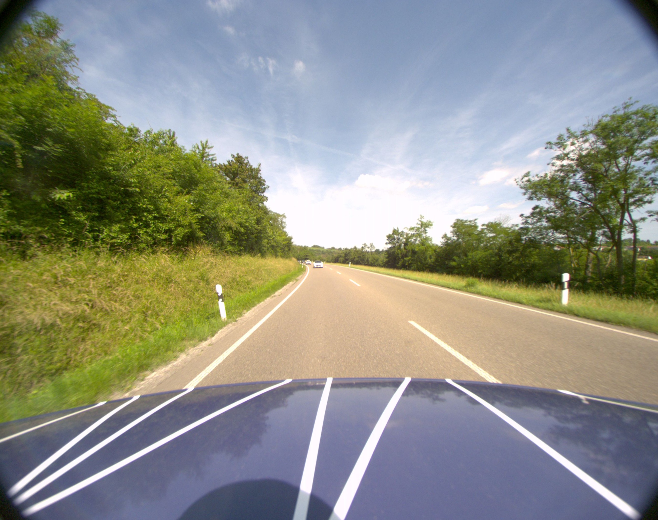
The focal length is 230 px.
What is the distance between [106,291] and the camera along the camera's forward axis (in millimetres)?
5922

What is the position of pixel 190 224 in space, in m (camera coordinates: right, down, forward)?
(-7.04, -1.91, 11.62)

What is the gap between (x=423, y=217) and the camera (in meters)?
45.7

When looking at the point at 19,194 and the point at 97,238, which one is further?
the point at 97,238

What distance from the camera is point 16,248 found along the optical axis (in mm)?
5670

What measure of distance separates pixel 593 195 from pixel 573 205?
6.82 m

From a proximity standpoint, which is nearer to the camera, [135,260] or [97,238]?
[97,238]

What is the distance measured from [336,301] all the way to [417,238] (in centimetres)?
4061

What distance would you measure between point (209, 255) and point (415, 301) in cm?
1116

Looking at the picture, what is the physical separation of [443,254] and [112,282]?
45.1 metres

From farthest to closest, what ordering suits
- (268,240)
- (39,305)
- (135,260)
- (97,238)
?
(268,240) > (135,260) > (97,238) > (39,305)

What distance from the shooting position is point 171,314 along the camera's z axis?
611 cm

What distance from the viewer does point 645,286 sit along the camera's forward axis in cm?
1689

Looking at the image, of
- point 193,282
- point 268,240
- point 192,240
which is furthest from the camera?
point 268,240

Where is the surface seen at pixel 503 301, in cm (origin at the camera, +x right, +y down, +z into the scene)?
(621, 139, 830)

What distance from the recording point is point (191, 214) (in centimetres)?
1298

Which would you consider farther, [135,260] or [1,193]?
[135,260]

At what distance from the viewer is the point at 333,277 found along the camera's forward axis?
20.9 meters

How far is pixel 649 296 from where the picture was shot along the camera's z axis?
1725 cm

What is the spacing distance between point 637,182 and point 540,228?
6.43 meters

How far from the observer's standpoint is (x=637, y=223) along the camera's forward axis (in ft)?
58.3

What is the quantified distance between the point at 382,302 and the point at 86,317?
816 centimetres

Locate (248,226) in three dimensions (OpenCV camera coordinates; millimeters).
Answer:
(-7106, -3108, 20062)
